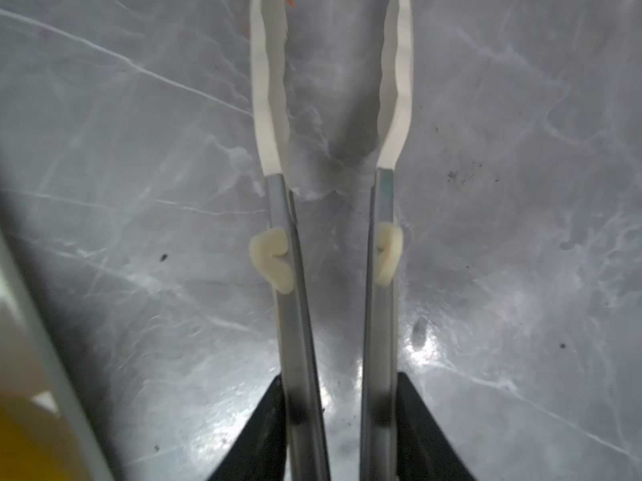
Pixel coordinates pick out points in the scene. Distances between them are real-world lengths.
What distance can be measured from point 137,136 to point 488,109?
0.573 feet

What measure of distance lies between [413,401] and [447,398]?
0.08 meters

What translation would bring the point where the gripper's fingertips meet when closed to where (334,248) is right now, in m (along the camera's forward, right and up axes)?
(0.040, 0.002, 0.044)

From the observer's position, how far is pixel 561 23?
125 mm

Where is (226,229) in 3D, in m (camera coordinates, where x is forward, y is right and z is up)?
(0.138, -0.046, 0.006)

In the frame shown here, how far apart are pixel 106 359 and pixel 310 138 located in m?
0.14

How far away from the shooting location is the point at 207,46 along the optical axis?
13.4 cm

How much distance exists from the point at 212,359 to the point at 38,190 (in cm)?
11.5

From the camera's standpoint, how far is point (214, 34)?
13.3 cm

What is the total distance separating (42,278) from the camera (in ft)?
0.47

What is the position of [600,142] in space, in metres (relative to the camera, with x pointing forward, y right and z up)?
(0.127, 0.143, 0.047)

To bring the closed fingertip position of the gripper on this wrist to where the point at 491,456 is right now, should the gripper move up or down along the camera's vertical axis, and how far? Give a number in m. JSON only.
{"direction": "down", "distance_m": 0.058}

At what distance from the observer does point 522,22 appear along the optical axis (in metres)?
0.13

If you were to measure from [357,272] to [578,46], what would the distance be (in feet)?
0.51

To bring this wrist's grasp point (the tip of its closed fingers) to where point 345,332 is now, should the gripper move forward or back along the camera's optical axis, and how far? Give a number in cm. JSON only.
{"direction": "forward", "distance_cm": 4.2}

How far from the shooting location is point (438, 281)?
135 mm

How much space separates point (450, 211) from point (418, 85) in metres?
0.06

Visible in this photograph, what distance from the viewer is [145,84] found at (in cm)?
13.6

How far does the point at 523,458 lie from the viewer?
0.450 feet

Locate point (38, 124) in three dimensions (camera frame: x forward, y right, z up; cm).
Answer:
(13.9, -13.6, 5.3)

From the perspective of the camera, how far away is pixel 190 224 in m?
0.14

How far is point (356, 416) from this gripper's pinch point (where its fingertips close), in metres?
0.06
